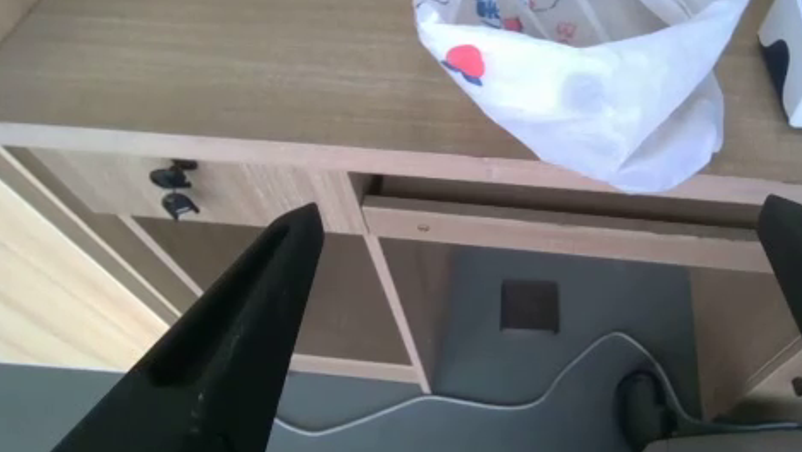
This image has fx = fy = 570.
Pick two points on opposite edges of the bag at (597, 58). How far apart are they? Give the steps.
Physical size ≈ 19.6 cm
Opposite edges: (436, 58), (717, 58)
Size in the image = 717 − 436 = 281 px
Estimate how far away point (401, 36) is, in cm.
50.7
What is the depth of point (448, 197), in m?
0.54
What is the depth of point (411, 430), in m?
1.02
